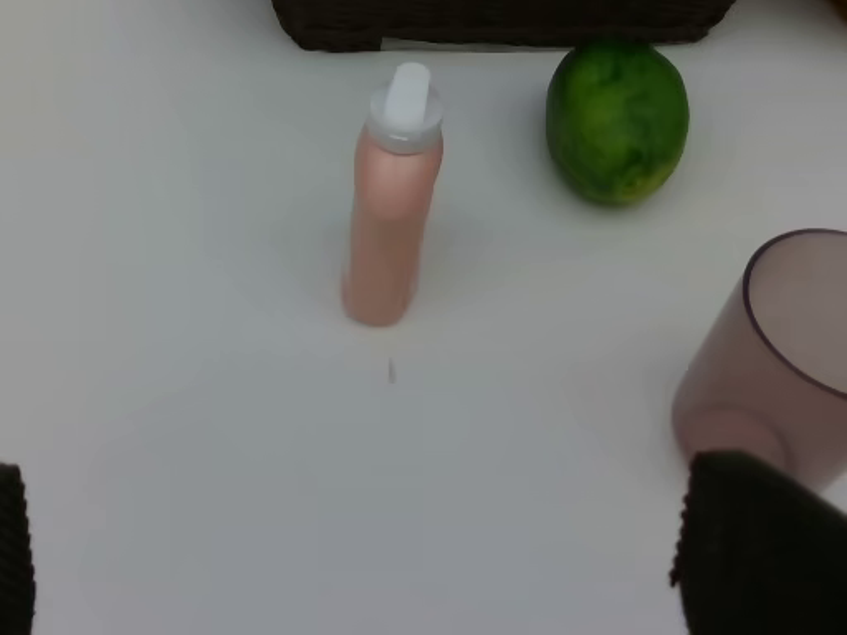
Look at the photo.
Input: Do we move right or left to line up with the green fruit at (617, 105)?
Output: right
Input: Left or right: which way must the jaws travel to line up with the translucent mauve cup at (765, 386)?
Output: right
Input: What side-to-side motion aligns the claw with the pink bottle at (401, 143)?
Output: right: 24 mm
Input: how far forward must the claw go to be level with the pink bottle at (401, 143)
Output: 235 mm
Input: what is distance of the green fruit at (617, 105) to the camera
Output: 445 mm
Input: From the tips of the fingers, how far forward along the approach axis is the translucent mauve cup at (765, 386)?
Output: 183 mm
